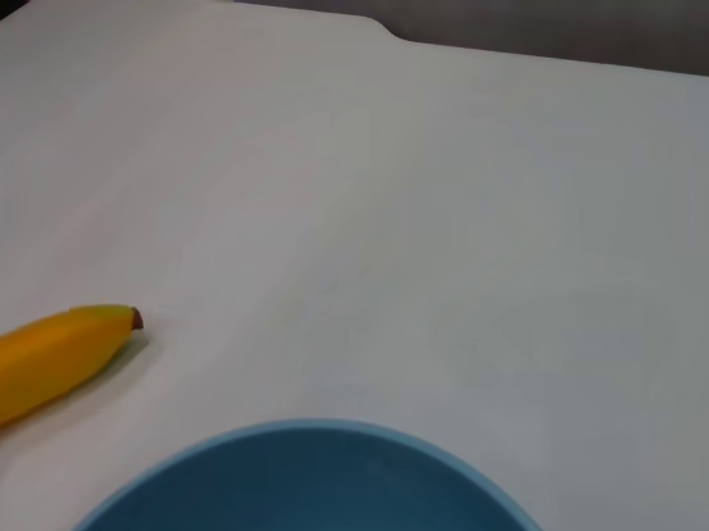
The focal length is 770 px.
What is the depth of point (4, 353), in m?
0.347
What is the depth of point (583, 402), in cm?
31.8
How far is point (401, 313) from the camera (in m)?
0.373
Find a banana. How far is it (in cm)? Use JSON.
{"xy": [42, 359], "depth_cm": 35.0}
